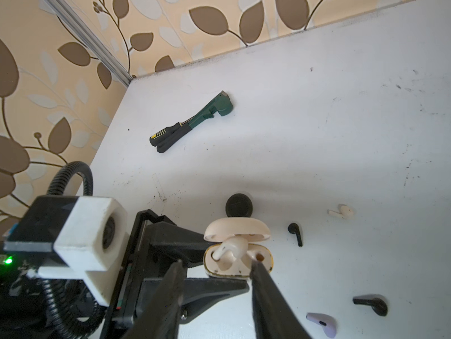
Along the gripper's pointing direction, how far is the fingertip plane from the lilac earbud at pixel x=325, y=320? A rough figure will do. approximately 7 centimeters
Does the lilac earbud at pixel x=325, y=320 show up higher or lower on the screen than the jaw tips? lower
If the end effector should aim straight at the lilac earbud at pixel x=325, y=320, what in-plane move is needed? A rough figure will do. 14 centimeters to the right; 18 centimeters down
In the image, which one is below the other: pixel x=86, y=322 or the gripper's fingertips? pixel x=86, y=322
